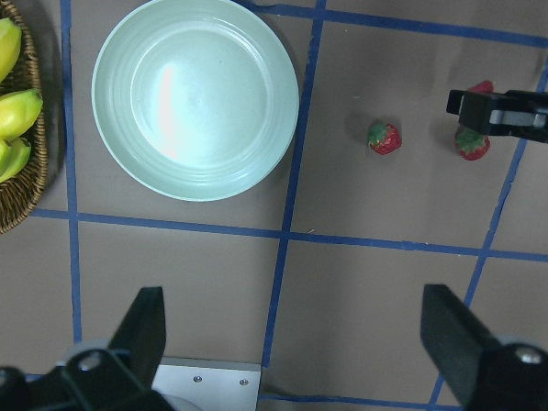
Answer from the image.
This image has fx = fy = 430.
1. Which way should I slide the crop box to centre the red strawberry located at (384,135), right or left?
right
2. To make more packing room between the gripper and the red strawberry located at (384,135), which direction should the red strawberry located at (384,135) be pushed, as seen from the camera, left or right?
right
